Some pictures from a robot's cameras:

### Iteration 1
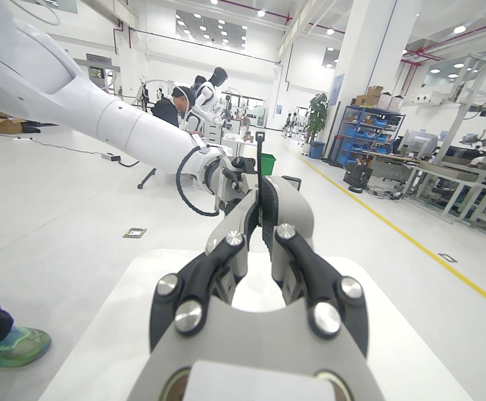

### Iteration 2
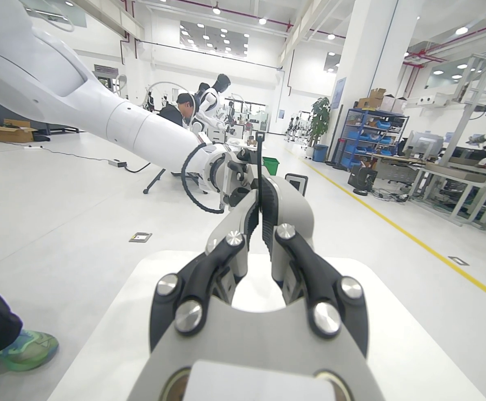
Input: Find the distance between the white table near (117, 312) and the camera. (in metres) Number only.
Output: 0.34
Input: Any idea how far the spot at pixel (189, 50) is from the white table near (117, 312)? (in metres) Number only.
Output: 7.70
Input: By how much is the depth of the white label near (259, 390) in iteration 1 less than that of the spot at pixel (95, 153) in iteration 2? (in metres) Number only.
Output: 3.27
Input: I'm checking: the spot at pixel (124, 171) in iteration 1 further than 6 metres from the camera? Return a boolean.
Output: false
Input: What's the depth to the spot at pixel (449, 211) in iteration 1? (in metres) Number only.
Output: 2.67
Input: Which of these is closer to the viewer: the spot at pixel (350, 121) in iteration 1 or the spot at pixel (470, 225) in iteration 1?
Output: spot at pixel (470, 225) in iteration 1
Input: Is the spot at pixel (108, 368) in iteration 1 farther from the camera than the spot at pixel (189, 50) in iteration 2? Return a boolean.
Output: false
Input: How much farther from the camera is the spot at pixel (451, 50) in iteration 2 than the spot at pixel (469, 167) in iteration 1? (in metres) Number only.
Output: 1.77
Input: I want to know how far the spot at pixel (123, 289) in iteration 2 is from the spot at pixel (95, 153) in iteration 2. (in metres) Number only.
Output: 3.86
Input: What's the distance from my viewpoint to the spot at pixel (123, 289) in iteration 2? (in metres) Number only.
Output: 0.38
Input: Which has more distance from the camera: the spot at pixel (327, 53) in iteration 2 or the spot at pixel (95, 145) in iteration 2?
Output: spot at pixel (327, 53) in iteration 2
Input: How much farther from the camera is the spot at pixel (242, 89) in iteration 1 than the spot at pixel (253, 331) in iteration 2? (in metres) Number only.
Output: 6.02
